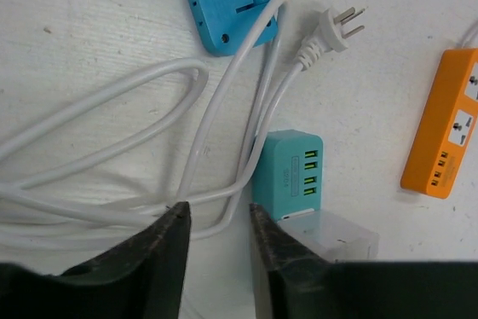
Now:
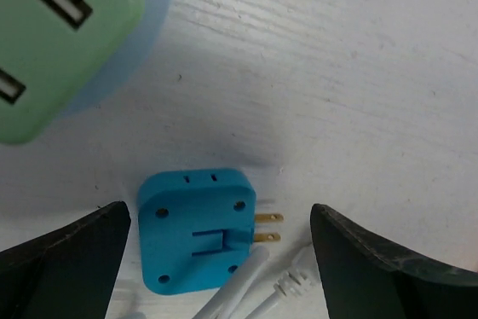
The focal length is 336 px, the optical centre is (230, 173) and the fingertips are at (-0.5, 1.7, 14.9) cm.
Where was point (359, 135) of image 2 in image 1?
out of view
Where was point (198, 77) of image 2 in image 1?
out of view
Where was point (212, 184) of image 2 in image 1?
out of view
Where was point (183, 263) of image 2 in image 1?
[233, 20]
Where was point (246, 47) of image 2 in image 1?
out of view
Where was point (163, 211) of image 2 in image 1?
out of view
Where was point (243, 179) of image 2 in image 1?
out of view
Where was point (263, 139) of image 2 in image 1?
out of view
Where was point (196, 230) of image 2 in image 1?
out of view
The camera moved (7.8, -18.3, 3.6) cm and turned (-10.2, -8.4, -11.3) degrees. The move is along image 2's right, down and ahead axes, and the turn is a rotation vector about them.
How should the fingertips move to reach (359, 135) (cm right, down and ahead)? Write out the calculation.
Same point in image 1: out of view, so can't triangulate
Depth ≈ 17.7 cm
Right of the camera = (x - centre x) × depth / focal length = (359 - 230) × 17.7 / 336 = 6.8 cm
Down from the camera = (y - centre y) × depth / focal length = (135 - 173) × 17.7 / 336 = -2.0 cm
From the fingertips = (right, down, depth) - fingertips = (6.8, -2.0, 17.7) - (-0.5, 1.7, 14.9) = (7.3, -3.7, 2.8) cm
Would closing now pinch that exact spot? no
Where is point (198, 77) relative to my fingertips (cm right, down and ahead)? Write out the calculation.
Same point in image 1: out of view, so can't triangulate
Depth ≈ 14.0 cm
Right of the camera = (x - centre x) × depth / focal length = (198 - 230) × 14.0 / 336 = -1.3 cm
Down from the camera = (y - centre y) × depth / focal length = (77 - 173) × 14.0 / 336 = -4.0 cm
From the fingertips = (right, down, depth) - fingertips = (-1.3, -4.0, 14.0) - (-0.5, 1.7, 14.9) = (-0.8, -5.7, -0.9) cm
Would closing now pinch that exact spot? no
